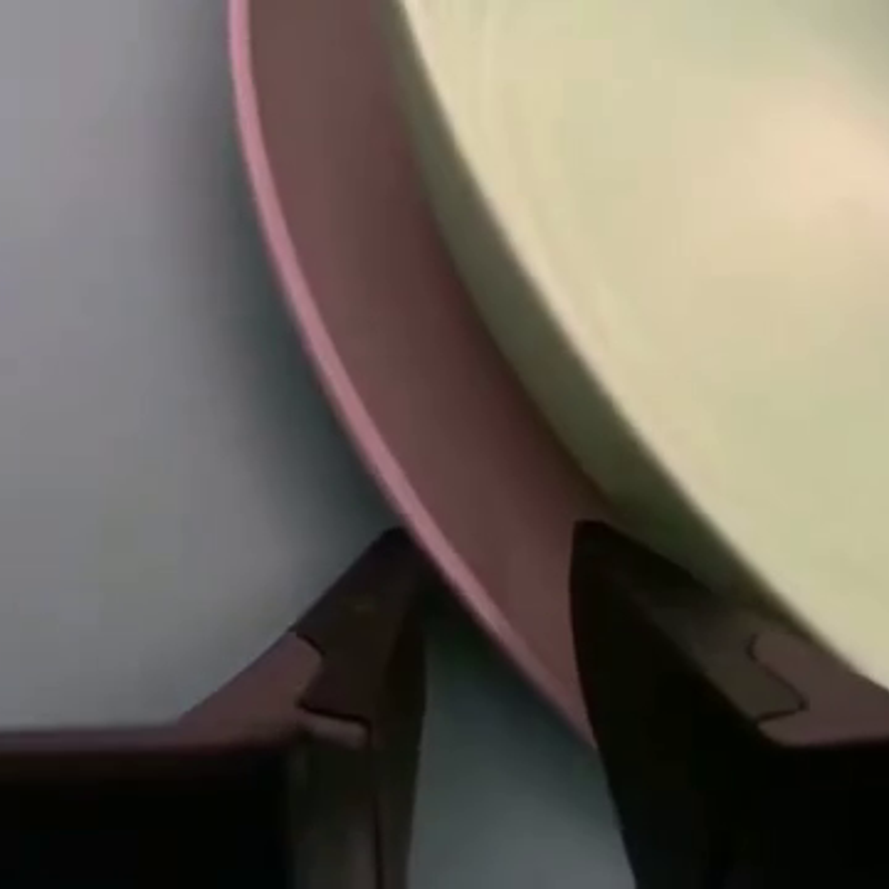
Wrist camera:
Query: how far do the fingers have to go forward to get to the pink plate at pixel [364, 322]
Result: approximately 1.6 cm
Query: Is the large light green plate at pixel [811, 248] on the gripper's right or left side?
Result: right
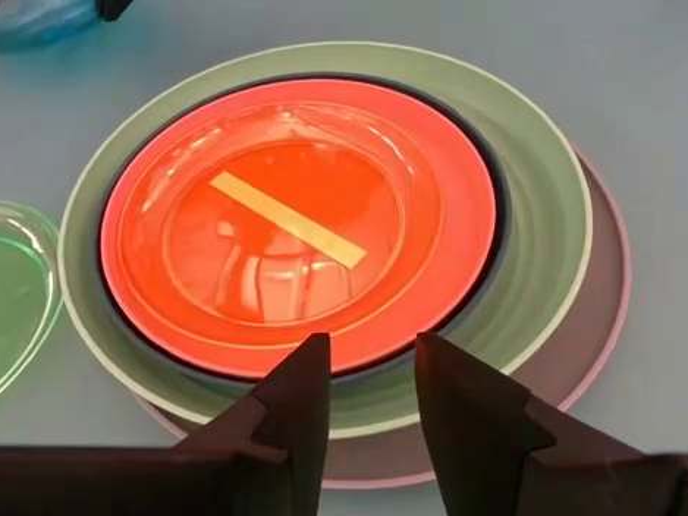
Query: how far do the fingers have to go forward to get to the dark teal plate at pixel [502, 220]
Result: approximately 11.0 cm
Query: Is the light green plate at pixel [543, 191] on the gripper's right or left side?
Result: right
